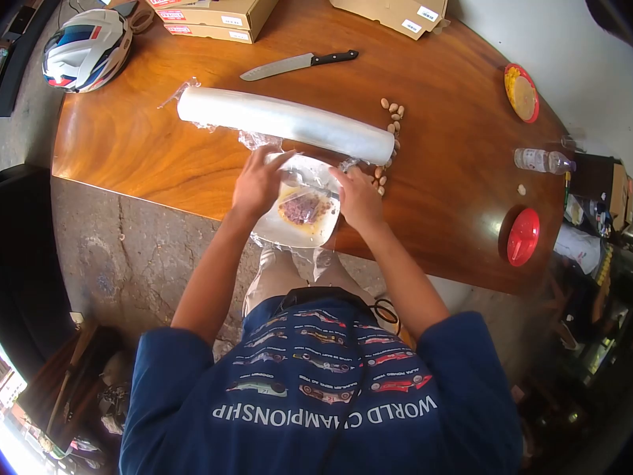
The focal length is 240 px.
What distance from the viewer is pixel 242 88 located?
51.9 centimetres

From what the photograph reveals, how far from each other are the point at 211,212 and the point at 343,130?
15.34 inches

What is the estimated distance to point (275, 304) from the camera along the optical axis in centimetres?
55.7

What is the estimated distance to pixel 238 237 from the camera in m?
0.42

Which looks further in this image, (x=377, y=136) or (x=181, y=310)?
(x=377, y=136)

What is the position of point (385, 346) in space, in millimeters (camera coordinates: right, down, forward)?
(100, 158, 318)

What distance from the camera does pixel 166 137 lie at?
52.8 centimetres

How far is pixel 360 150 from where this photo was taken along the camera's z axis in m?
0.52

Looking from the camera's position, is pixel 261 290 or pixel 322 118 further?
pixel 261 290

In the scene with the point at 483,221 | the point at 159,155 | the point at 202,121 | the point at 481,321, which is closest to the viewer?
the point at 481,321

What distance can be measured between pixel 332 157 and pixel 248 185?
24.2 centimetres

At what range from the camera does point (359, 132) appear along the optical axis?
50.5 cm

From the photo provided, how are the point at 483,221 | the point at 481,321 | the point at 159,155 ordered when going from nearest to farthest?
the point at 481,321 → the point at 159,155 → the point at 483,221

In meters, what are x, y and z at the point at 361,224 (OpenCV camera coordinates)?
(0.090, -0.026, 0.478)

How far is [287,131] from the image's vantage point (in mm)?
502

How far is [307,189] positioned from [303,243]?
14.2cm

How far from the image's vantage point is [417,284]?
407 mm

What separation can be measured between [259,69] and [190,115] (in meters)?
0.21

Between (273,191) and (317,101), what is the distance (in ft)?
0.95

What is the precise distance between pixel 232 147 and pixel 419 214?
554 mm

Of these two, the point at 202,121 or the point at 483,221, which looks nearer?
the point at 202,121

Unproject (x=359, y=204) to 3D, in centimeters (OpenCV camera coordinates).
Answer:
(8.6, -6.6, 48.3)

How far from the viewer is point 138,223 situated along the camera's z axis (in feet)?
4.52
